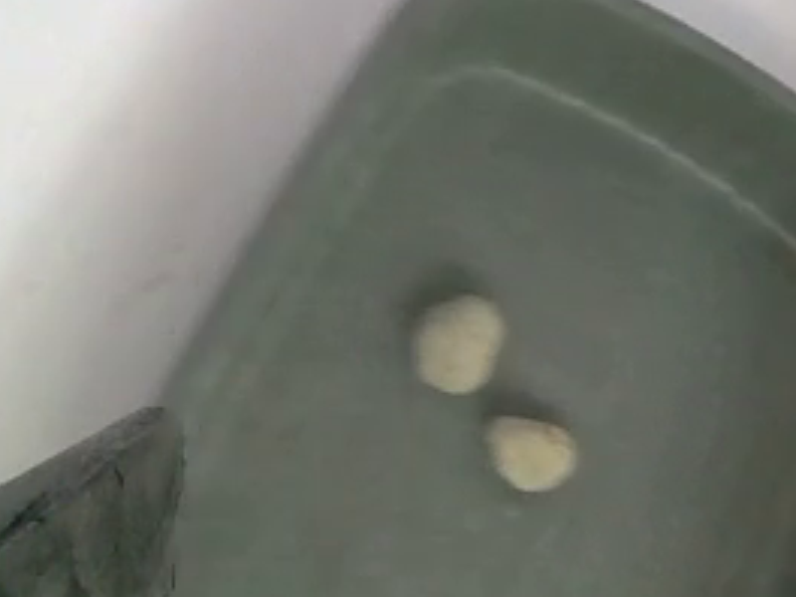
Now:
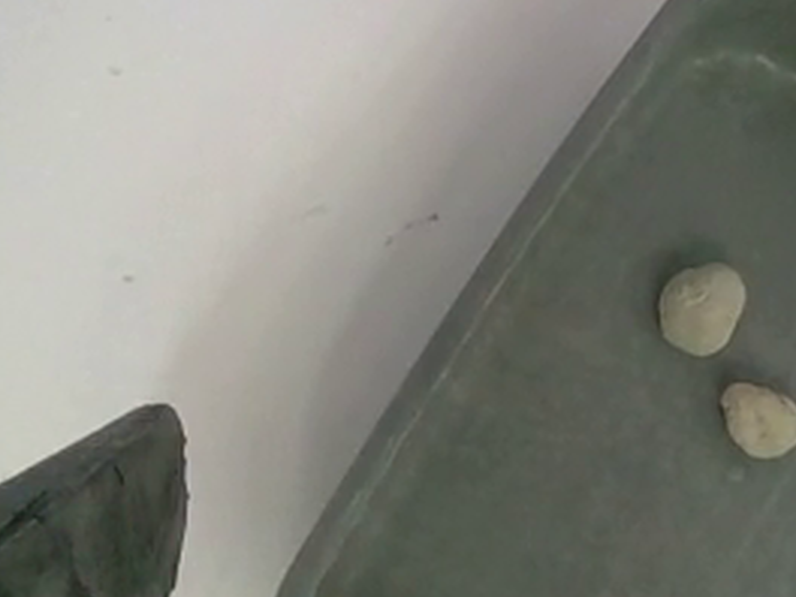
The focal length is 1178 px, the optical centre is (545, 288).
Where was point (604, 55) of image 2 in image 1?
[338, 83]
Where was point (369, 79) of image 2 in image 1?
[77, 136]
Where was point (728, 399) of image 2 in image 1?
[492, 436]
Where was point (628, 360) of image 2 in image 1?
[386, 405]
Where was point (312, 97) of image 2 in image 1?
[14, 162]
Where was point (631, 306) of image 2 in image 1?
[385, 347]
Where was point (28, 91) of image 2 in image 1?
out of view
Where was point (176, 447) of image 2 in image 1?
on the gripper
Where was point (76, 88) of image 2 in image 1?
out of view
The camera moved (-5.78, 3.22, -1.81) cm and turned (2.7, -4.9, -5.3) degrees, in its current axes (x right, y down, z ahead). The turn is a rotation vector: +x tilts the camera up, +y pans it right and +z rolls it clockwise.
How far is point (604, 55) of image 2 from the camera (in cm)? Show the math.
Match in image 1: (338, 83)
Lens distortion: small
With the camera's turn undone = (338, 83) rotated by (-2.7, 4.9, 5.3) degrees = (458, 128)
Shift in x = 458 - 604 = -146 px
Pixels from centre = 458 - 545 = -87 px
Depth = (focal length · move right - pixels from centre · move ahead) / shift = (1178 · (-5.78) - (-87) · (-1.81)) / (-146) = (-6808.84 - 157.47) / (-146) = -6966.31 / (-146) = 47.7 cm
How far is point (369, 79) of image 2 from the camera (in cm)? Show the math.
Match in image 1: (77, 136)
Lens distortion: small
With the camera's turn undone = (77, 136) rotated by (-2.7, 4.9, 5.3) degrees = (205, 159)
Shift in x = 205 - 369 = -164 px
Pixels from centre = 205 - 545 = -340 px
Depth = (focal length · move right - pixels from centre · move ahead) / shift = (1178 · (-5.78) - (-340) · (-1.81)) / (-164) = (-6808.84 - 615.4) / (-164) = -7424.24 / (-164) = 45.3 cm
